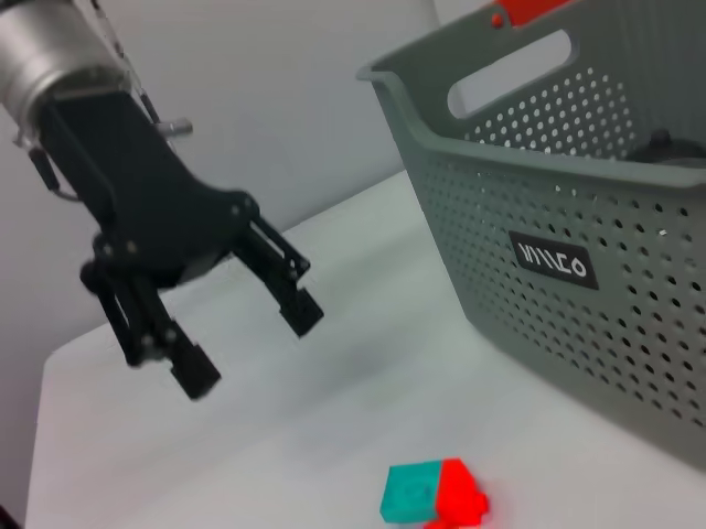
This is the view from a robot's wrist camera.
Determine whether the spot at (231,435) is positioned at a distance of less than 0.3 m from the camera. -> no
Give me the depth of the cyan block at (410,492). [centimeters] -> Looks like 34 cm.
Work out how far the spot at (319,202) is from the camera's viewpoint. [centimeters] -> I'd say 83 cm.
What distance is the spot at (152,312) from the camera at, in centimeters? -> Its depth is about 32 cm.
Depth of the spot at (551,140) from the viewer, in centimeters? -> Close to 50 cm.
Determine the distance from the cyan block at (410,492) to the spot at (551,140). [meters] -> 0.28 m
